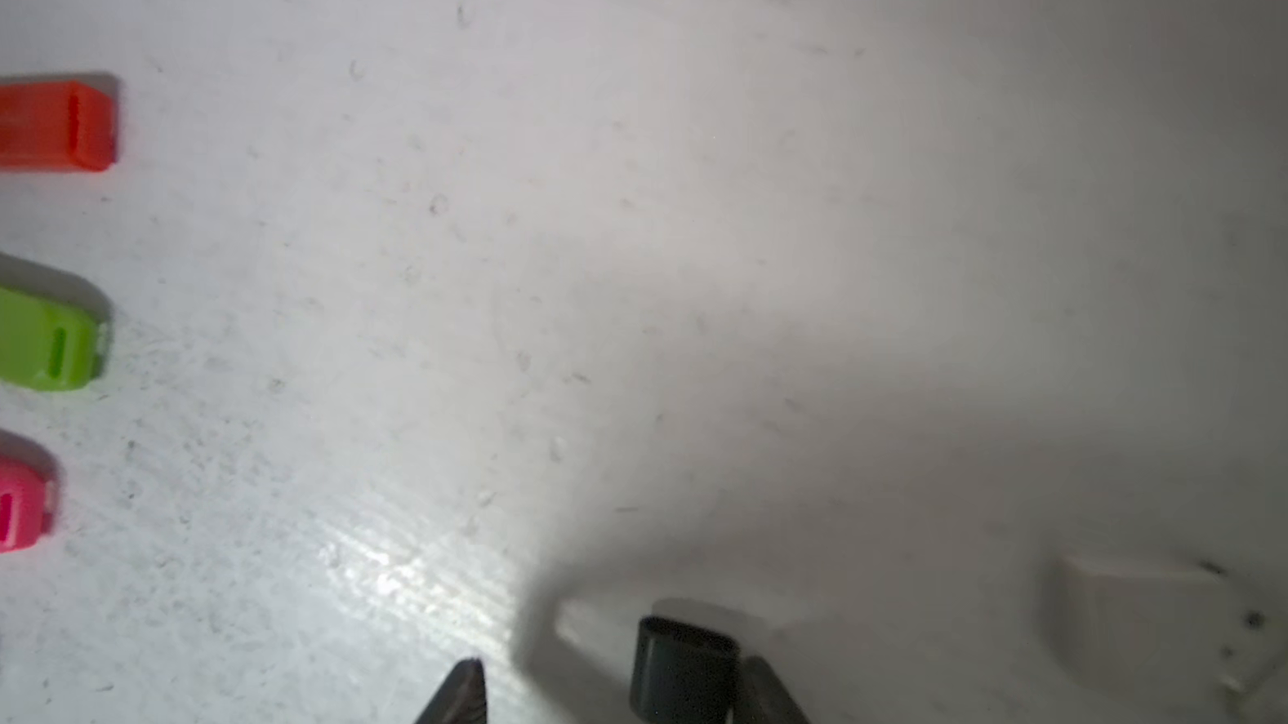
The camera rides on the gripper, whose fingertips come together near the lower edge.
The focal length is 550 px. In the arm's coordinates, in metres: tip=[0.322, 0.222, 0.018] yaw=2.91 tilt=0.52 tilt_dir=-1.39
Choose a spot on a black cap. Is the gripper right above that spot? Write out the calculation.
Black cap: pixel (685, 658)
Spot straight below the gripper: (618, 669)
Offset right in the image ≈ 0.014 m
Offset up in the image ≈ 0.007 m
Image right, in the arm's axes = (cos(yaw), sin(yaw)) = (cos(2.91), sin(2.91)) = (-0.973, 0.230)
Image up, in the arm's axes = (-sin(yaw), cos(yaw)) = (-0.230, -0.973)
Move = offset right × image right + offset up × image up = 0.014 × (-0.973, 0.230) + 0.007 × (-0.230, -0.973) = (-0.015, -0.004) m
New position = tip + move = (0.322, 0.222) + (-0.015, -0.004) = (0.307, 0.218) m
Distance to move = √((-0.015)² + (-0.004)²) = 0.016 m
Lined up (within 0.02 m)? 0.016 < 0.02, so yes
